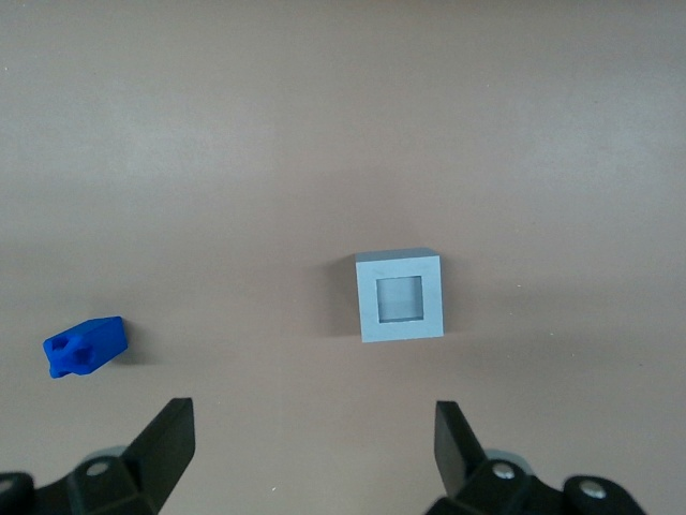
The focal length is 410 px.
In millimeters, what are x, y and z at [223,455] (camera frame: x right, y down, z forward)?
(-170, 270, 562)

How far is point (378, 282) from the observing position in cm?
45.1

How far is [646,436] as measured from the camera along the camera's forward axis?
0.56 meters

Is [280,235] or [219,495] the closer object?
[280,235]

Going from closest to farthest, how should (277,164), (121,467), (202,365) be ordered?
(121,467) < (277,164) < (202,365)

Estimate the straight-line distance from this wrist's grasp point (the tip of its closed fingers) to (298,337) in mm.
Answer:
390

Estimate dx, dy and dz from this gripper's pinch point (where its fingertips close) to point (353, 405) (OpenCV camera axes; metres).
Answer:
(0.017, 0.143, 0.396)

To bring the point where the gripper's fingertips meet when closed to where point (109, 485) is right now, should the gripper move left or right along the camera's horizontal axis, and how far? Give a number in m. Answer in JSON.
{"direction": "left", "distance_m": 0.045}

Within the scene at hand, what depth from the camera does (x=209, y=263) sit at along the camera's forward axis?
1.722 feet

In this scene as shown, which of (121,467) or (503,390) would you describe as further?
(503,390)

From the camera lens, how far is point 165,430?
119 millimetres

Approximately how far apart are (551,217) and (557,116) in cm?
12.2

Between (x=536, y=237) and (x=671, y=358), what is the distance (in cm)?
24.9

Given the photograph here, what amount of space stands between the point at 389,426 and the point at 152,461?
488 millimetres

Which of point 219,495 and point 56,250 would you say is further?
point 219,495

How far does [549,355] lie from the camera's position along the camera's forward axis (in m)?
0.54

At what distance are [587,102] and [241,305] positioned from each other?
19.53 inches

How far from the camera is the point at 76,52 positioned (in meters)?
0.49

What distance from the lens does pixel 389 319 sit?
0.46 metres

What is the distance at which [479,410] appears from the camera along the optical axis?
0.55 m

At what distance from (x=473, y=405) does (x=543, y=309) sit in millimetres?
157

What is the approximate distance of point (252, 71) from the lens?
49.2 centimetres

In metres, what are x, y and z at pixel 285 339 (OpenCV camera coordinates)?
(-0.081, 0.106, 0.538)

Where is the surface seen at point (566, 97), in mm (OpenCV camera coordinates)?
(264, -195, 495)

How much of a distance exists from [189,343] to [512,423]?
17.52 inches

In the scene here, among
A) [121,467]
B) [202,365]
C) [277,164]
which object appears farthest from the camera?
[202,365]

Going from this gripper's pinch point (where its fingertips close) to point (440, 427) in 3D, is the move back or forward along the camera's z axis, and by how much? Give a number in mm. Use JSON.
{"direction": "back", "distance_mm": 24}
